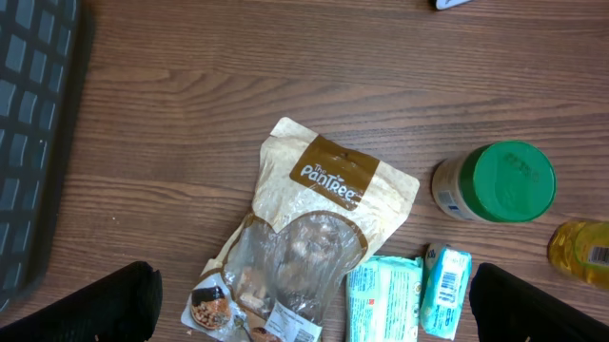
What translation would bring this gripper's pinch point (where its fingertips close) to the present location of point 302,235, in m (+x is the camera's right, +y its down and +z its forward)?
(-0.002, 0.024, 0.188)

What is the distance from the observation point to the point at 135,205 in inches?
12.67

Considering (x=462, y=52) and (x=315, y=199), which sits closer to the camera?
(x=315, y=199)

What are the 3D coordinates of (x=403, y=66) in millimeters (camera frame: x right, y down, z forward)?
(109, -118, 341)

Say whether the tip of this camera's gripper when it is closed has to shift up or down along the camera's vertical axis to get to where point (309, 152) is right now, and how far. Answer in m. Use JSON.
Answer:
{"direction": "up", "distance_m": 0.053}

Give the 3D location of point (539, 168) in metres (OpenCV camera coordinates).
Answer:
(0.186, -0.003, 0.243)

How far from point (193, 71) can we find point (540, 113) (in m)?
0.38

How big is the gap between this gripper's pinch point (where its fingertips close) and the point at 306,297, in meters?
0.20

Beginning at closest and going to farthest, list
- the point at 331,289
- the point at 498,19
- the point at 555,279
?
the point at 331,289, the point at 555,279, the point at 498,19

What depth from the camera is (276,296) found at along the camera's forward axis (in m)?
0.28

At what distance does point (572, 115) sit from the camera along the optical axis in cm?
33.5

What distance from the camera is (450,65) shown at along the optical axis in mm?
341

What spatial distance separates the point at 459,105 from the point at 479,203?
139 millimetres

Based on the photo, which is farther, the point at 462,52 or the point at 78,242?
the point at 462,52

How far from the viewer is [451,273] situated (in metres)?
0.27

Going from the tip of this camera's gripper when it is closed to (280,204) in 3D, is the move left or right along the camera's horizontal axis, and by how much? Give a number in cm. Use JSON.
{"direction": "left", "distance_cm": 2.2}

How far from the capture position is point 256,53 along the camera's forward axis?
0.34 m

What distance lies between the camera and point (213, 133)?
1.087 feet

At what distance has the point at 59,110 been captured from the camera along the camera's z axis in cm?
29.2

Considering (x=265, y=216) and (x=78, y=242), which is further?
(x=78, y=242)

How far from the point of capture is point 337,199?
0.28 m

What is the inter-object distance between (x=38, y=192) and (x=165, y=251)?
123mm

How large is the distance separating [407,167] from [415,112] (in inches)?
2.42

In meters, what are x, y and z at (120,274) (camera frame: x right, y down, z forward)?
(-0.049, 0.027, 0.081)

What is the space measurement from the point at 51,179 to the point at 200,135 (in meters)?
0.15

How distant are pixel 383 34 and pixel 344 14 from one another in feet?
0.16

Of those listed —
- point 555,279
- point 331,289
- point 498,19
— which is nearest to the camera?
point 331,289
